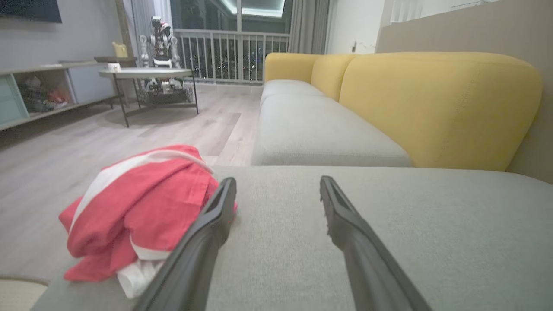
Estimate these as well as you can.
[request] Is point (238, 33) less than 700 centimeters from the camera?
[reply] Yes.
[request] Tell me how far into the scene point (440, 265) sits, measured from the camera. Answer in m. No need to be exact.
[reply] It's roughly 0.27 meters from the lens.
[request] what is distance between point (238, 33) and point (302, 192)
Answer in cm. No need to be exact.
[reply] It comes to 332 centimeters.
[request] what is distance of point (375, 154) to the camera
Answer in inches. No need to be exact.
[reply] I'd estimate 28 inches.
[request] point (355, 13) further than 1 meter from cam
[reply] Yes.
